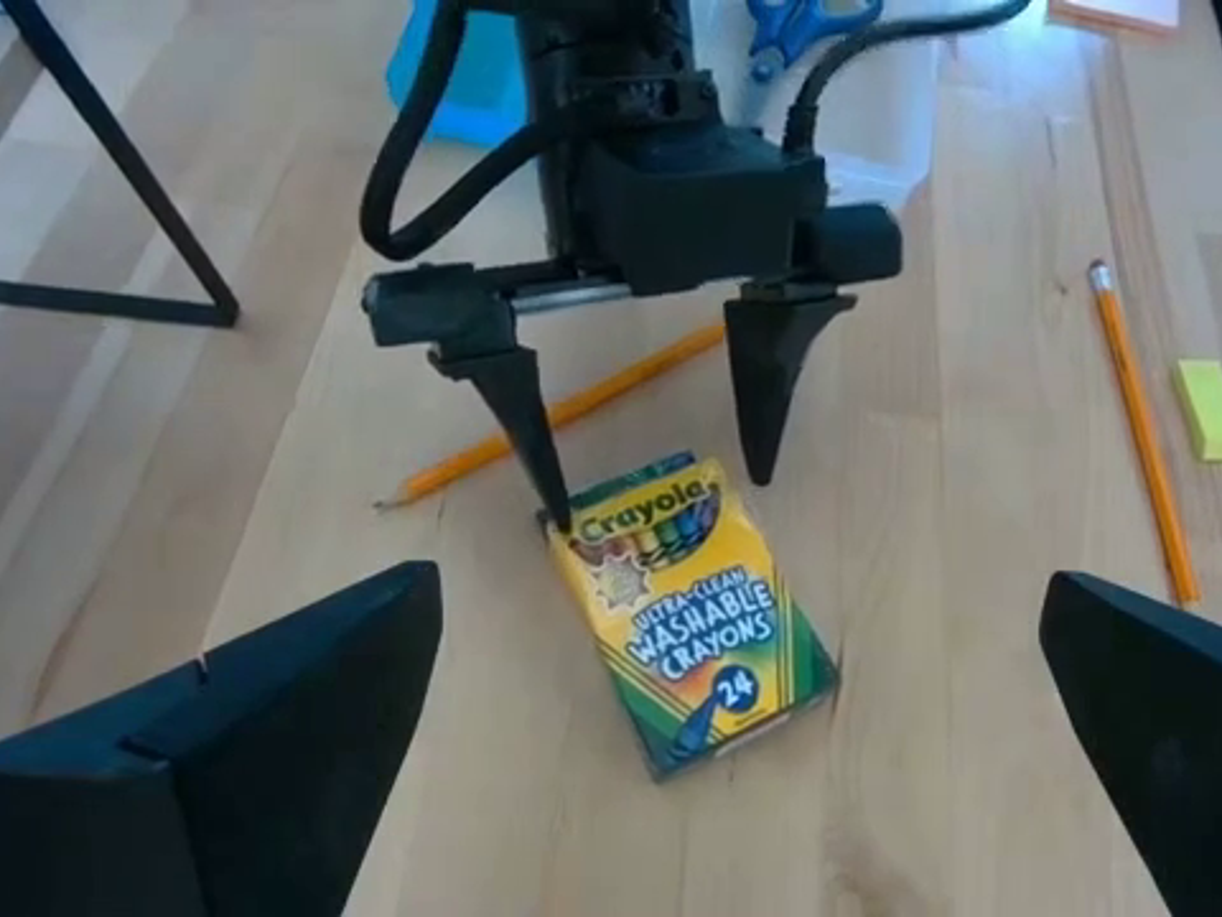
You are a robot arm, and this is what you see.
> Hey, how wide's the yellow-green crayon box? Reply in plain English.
About 6.9 centimetres, judging by the image.
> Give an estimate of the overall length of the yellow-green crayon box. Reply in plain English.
It's 10.3 centimetres long.
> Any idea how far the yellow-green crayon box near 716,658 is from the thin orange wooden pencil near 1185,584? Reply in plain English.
About 20.2 centimetres apart.
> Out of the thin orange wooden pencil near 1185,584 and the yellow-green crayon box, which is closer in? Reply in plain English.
The yellow-green crayon box is in front.
